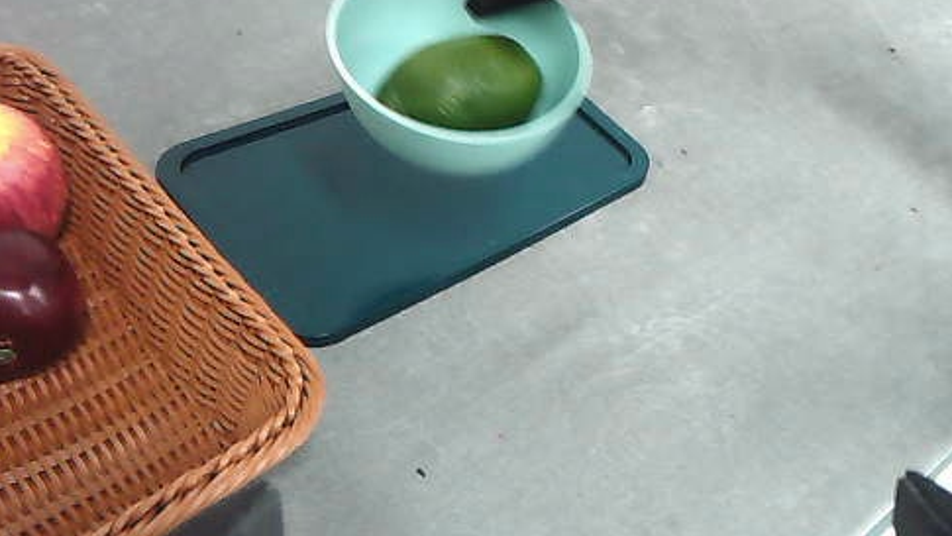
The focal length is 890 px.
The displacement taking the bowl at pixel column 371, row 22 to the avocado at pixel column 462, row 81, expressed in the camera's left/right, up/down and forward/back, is 49 millimeters right, 31 millimeters down and 5 millimeters forward.
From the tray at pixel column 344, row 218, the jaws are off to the right as seen in the photo.
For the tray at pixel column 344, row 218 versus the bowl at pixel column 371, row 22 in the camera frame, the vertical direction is down.
